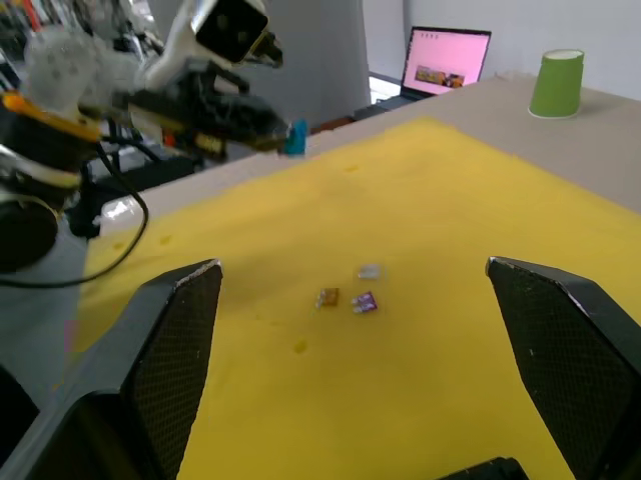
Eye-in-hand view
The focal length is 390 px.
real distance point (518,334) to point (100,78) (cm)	32.7
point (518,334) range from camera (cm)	9.0
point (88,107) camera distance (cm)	29.8
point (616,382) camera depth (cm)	6.0
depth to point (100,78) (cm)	29.4
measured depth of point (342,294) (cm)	33.5
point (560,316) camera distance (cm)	7.4
